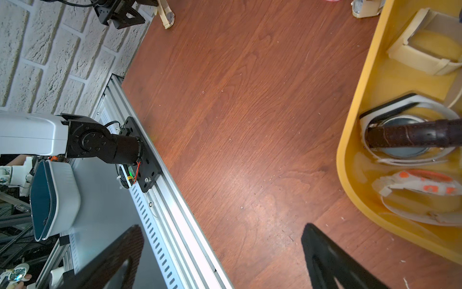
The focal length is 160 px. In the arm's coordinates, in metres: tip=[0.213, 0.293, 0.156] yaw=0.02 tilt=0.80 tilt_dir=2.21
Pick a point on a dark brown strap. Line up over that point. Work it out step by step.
Dark brown strap: pixel (412, 134)
Spot straight below the gripper: (280, 198)
Offset right in the picture ~ 0.111 m
Offset up in the picture ~ 0.062 m
Picture right, in the arm's axes = (cos(yaw), sin(yaw)) = (cos(0.02), sin(0.02)) = (1.000, 0.020)
Picture up, in the arm's axes = (-sin(yaw), cos(yaw)) = (-0.020, 1.000)
Move = offset right * picture right + offset up * picture up = 0.111 * (1.000, 0.020) + 0.062 * (-0.020, 1.000) = (0.110, 0.064) m
New position = tip + move = (0.213, 0.293) + (0.110, 0.064) = (0.323, 0.357) m
Length of the move = sqrt(0.110**2 + 0.064**2) = 0.127 m
Lined up already (within 0.02 m)? 0.127 >= 0.02, so no
